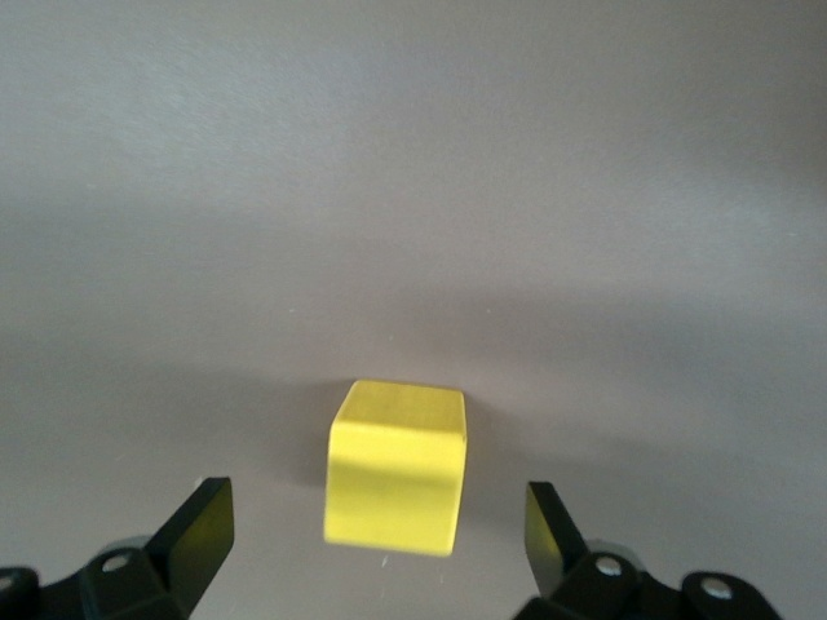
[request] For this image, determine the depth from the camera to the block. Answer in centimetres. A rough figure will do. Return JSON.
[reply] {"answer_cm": 18}
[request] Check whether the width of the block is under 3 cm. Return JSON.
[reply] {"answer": false}
